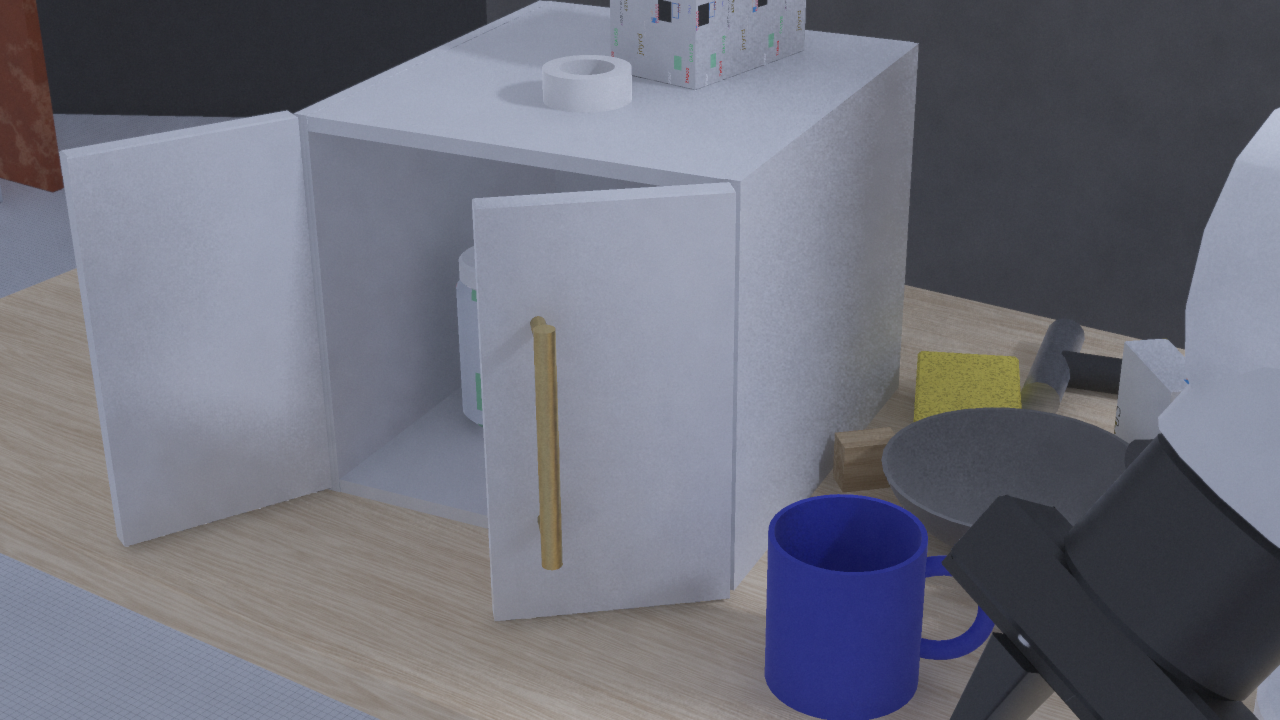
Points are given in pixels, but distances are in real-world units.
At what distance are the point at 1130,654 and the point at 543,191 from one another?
0.845 metres

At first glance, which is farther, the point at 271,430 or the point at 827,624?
the point at 271,430

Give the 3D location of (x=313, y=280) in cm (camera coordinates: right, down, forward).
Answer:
(-19.0, -4.6, 105.1)

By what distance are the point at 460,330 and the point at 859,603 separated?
0.380 metres

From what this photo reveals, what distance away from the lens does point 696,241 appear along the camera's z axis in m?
0.898

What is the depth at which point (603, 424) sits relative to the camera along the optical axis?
3.059 ft

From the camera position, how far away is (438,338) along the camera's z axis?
1.182 meters

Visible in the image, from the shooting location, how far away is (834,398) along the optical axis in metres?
1.107

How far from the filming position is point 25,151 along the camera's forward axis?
395.2 centimetres

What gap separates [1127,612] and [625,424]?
19.12 inches

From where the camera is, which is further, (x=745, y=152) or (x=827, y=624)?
(x=745, y=152)

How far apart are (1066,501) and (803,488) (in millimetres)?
157

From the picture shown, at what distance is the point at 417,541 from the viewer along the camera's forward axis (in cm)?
105.4

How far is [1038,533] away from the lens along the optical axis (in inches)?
19.87

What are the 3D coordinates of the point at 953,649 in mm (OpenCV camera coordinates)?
(157, 145, 907)

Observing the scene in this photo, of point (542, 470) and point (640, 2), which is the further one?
point (640, 2)

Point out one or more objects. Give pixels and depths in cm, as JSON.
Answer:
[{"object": "mug", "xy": [851, 617], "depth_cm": 86.8}]

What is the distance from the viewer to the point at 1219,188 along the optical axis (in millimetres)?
1461
